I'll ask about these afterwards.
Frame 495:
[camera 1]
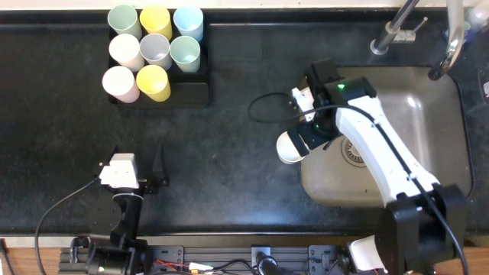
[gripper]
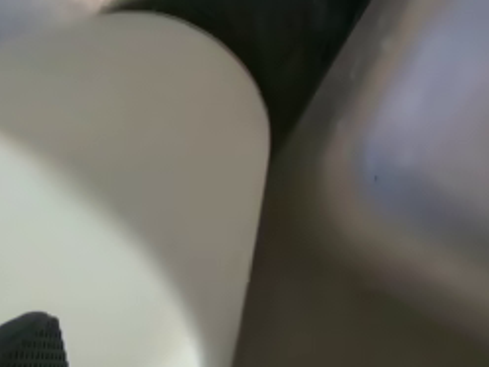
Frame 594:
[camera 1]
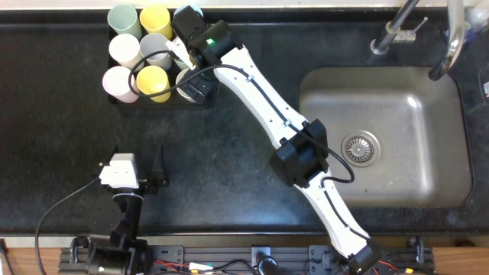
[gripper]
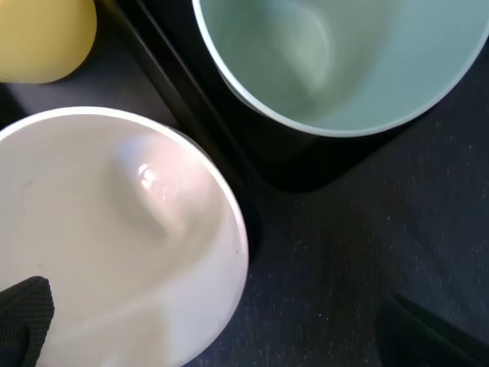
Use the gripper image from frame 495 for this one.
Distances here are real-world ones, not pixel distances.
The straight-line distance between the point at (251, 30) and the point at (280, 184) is 4.1cm.
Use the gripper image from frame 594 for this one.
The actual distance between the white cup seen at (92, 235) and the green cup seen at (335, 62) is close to 13.3cm.
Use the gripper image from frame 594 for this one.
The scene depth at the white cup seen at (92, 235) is 14.1cm.
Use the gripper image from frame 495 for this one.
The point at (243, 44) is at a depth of 15.2cm.
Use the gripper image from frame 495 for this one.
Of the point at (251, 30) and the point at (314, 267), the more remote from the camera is the point at (314, 267).
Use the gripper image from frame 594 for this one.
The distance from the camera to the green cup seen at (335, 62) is 15.5cm.
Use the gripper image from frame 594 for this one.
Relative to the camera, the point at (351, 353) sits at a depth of 18.4cm.
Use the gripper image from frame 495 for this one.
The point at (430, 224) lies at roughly 16.6cm from the camera.
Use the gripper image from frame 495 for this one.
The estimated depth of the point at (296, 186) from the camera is 16.8cm.
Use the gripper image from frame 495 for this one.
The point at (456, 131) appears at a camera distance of 15.3cm.
